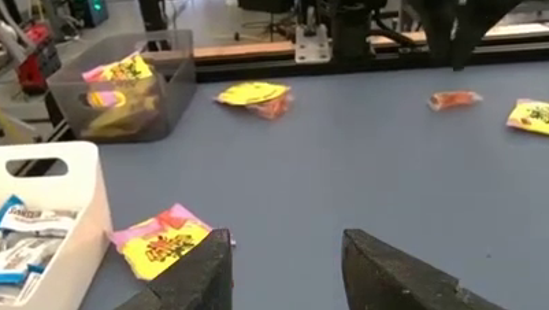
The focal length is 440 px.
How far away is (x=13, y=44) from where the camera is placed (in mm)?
2204

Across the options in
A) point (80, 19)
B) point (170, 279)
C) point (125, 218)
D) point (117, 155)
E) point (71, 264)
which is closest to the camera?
point (170, 279)

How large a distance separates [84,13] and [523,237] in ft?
13.414

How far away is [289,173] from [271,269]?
13.1 cm

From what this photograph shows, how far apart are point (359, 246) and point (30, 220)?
1.174 feet

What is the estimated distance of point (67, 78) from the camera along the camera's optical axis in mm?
528

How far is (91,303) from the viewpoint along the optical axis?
0.313 meters

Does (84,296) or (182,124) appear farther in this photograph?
(182,124)

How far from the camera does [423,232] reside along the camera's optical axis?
35.6 cm

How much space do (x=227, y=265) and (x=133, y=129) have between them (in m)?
0.462

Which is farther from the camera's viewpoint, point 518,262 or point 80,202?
point 80,202

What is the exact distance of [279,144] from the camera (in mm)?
495

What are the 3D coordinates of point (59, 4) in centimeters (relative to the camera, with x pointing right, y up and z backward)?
(-175.2, 121.8, -356.4)

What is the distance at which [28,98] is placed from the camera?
9.131 ft

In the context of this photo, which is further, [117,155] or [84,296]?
[117,155]

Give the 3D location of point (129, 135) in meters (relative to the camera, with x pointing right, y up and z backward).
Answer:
(-0.173, 0.023, -0.520)

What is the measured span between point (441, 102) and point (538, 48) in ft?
0.689

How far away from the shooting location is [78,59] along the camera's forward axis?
560 mm

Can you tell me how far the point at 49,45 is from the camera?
3.069m

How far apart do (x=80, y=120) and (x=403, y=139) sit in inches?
14.55

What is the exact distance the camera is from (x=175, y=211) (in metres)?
0.396

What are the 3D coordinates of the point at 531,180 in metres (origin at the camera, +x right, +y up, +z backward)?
(0.226, -0.023, -0.402)

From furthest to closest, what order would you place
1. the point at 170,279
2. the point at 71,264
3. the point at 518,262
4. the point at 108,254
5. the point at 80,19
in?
the point at 80,19, the point at 108,254, the point at 518,262, the point at 71,264, the point at 170,279
